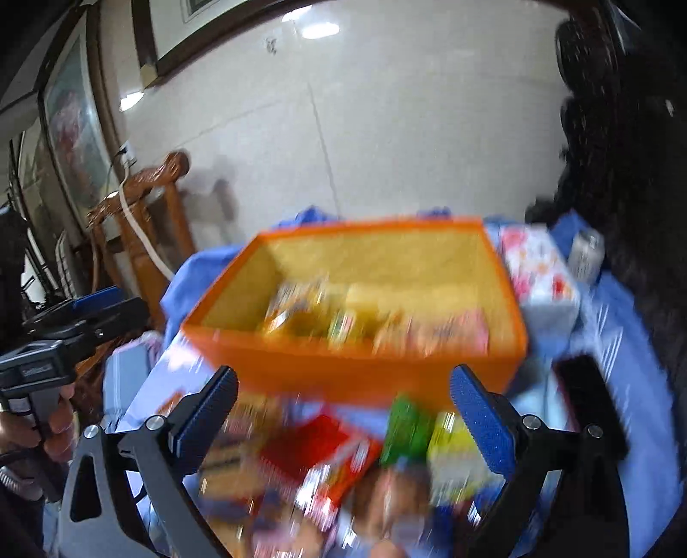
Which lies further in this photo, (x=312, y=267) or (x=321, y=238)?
(x=312, y=267)

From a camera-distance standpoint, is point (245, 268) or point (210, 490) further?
point (245, 268)

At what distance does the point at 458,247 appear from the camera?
0.342m

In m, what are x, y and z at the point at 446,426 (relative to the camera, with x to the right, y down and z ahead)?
(0.100, 0.133, 0.224)

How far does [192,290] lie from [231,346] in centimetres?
39.3

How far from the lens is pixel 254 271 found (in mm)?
387

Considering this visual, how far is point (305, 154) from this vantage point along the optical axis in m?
0.487

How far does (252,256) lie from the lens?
1.262ft

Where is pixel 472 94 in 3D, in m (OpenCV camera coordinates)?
(0.223, -0.344, 0.324)

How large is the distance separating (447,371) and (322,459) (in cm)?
12.6

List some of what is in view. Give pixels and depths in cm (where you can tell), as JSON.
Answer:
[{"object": "small can", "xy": [586, 253]}, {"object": "flowered white carton", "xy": [541, 274], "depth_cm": 25.3}]

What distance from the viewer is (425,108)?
37.0cm

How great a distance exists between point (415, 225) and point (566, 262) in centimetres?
28.4

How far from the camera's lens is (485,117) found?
1.129 ft

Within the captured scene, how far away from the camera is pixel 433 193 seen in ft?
1.556

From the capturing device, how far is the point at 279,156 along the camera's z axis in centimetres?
50.2

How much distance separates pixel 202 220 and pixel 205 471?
2.216ft

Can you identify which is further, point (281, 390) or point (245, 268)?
point (245, 268)
